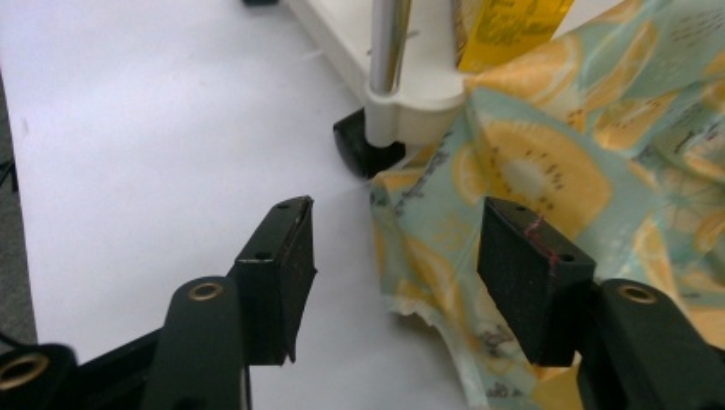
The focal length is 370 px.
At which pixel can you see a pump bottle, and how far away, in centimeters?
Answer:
The camera can't see the pump bottle from here.
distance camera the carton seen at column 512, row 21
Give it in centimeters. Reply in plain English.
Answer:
The carton seen at column 512, row 21 sits about 16.9 centimetres away.
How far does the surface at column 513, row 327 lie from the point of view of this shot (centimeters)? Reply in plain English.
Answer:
Around 8.4 centimetres.
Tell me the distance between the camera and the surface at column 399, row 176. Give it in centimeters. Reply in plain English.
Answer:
About 15.6 centimetres from the camera.
